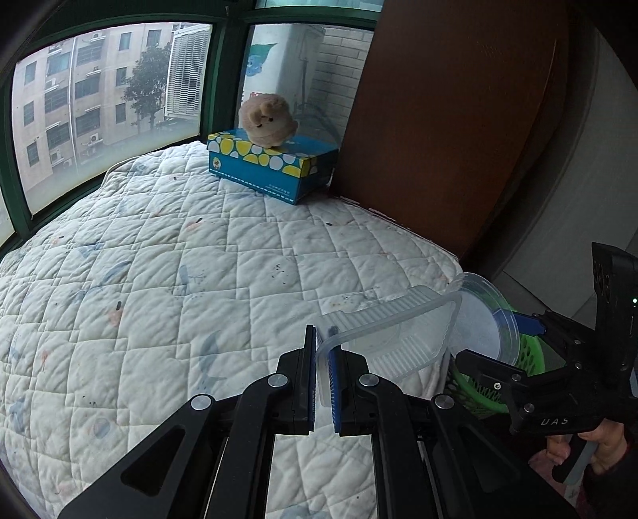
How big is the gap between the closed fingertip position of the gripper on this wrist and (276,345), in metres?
0.118

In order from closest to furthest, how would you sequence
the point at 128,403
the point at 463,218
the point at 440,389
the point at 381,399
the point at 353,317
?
the point at 381,399 → the point at 353,317 → the point at 128,403 → the point at 440,389 → the point at 463,218

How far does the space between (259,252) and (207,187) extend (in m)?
0.218

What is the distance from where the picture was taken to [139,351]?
0.189 meters

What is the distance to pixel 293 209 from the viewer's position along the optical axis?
40.6 cm

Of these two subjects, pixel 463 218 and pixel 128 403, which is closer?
pixel 128 403

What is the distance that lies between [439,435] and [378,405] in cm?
2.2

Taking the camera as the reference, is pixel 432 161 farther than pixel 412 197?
No

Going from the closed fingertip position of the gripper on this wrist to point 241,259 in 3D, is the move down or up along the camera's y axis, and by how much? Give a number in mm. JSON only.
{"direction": "up", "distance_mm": 50}

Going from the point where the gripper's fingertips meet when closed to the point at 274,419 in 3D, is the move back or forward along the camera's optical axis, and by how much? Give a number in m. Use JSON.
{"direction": "back", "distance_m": 0.064}

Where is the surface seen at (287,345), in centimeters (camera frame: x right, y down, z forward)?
(-3.0, 7.4, 23.6)

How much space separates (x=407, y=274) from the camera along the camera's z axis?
34.9 cm

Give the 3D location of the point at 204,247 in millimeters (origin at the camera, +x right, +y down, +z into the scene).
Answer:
(-156, -33, 309)

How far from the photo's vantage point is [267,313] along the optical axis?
0.846ft

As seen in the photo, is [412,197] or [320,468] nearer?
[320,468]

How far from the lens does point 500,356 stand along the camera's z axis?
0.538 ft

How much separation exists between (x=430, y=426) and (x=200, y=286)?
0.269 metres

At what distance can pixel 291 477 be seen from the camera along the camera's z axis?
146 millimetres

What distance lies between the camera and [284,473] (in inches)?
5.83

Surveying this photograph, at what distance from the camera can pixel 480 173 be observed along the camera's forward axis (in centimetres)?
32.0

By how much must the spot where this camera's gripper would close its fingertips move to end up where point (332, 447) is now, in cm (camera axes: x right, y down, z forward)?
(1.3, 11.6, 4.0)

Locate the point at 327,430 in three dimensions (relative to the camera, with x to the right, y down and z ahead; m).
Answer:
(0.008, 0.138, 0.182)

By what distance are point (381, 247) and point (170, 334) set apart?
1.057 feet

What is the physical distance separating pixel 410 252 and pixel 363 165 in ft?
0.595

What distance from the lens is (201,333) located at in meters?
0.223

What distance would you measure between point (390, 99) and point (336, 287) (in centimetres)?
32.2

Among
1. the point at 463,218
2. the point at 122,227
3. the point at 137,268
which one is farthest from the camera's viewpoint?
the point at 463,218
